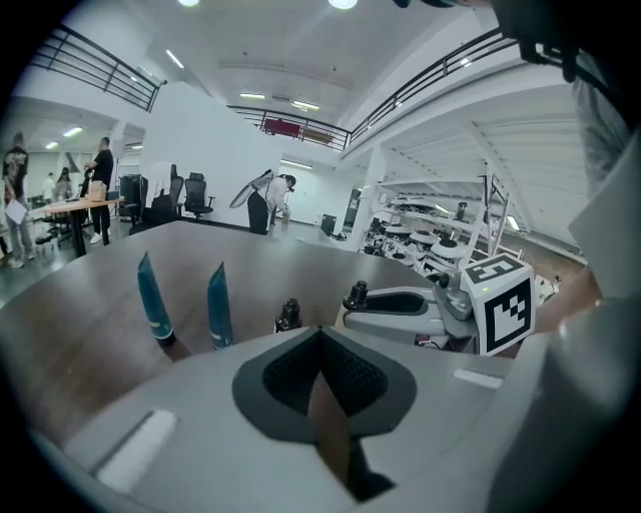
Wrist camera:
- What's the depth to the surface at (x=272, y=269), in m? Leave out the unit.
= 0.37
- Which is closest to the camera between the surface at (x=388, y=130) and the surface at (x=257, y=263)?
= surface at (x=257, y=263)
- Along the viewing direction, how far away is the surface at (x=386, y=159), in m? Leave out the unit.
= 2.46
- Find the depth of the surface at (x=186, y=197). [m] Leave out the unit.
= 2.42
- Camera distance of the surface at (x=309, y=209), in m? Leave out the unit.
= 5.79
- distance from camera to the surface at (x=361, y=288), in m? Leave out the unit.
= 0.16
- How far do you reckon the surface at (x=361, y=288) is from the surface at (x=272, y=269), in m? Leave out the unit.
= 0.27
